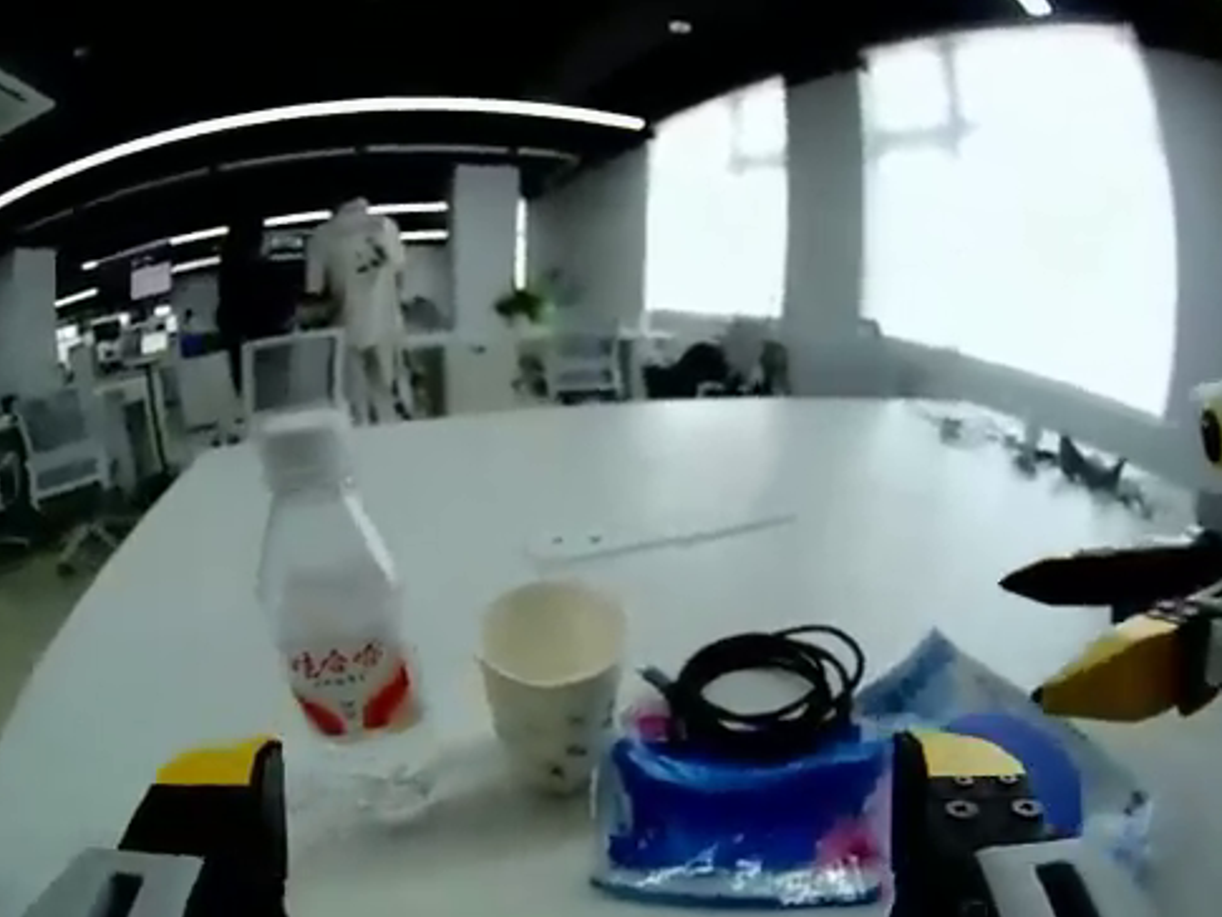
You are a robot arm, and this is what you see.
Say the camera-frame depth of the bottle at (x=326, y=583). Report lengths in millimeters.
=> 159 millimeters
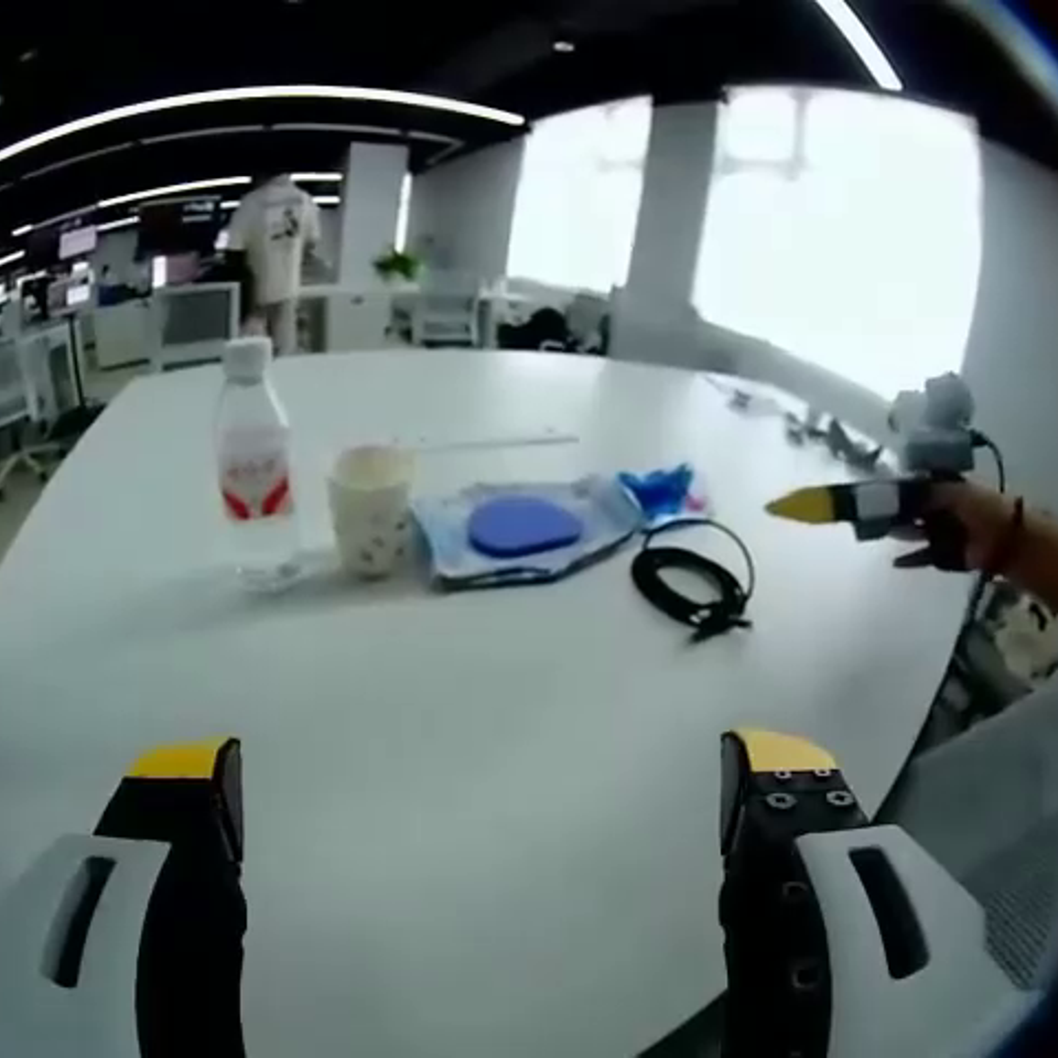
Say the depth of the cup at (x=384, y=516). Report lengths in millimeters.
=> 320 millimeters
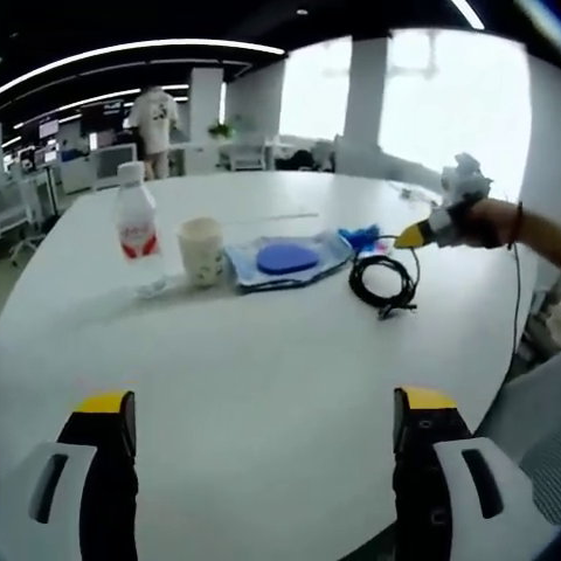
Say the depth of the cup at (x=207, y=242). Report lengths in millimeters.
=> 298 millimeters
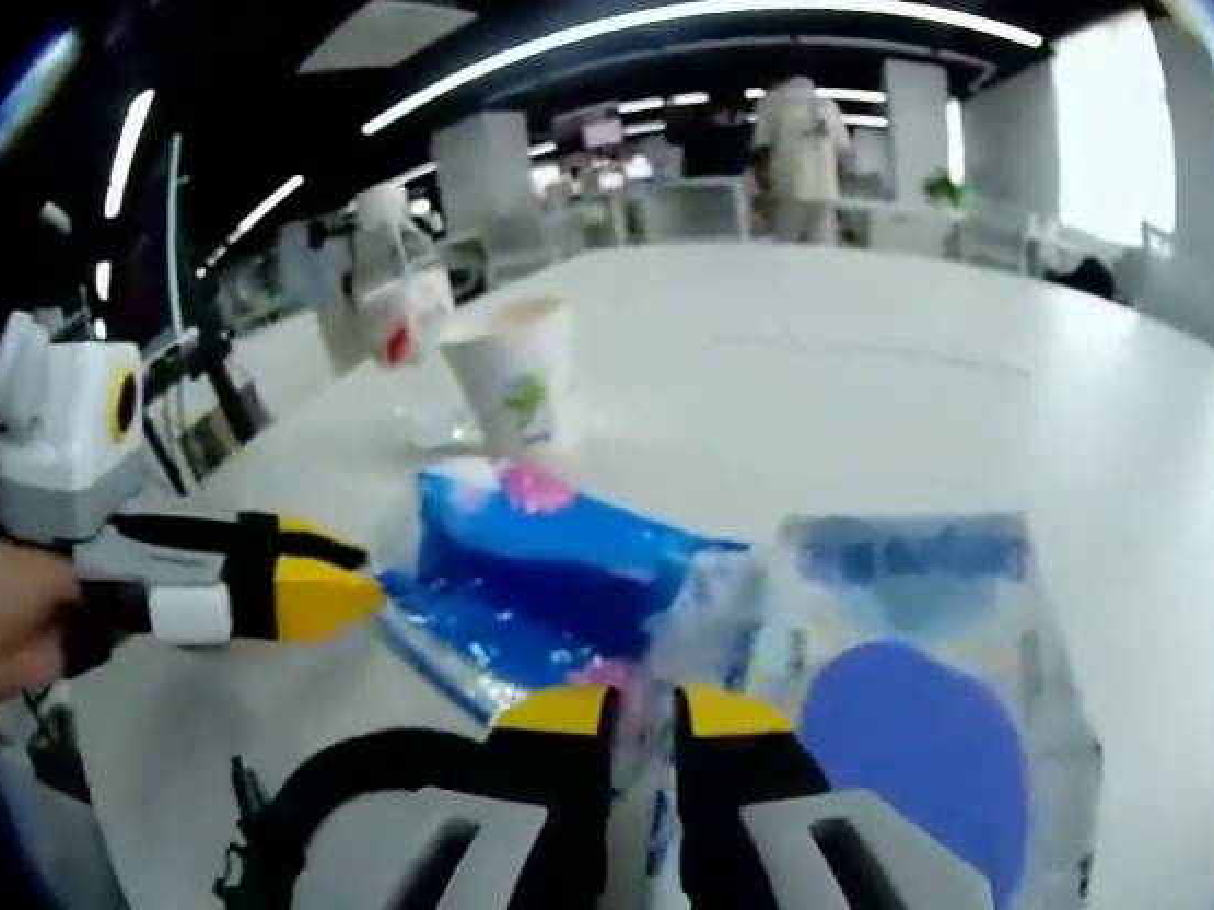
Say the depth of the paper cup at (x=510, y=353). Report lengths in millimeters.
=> 213 millimeters
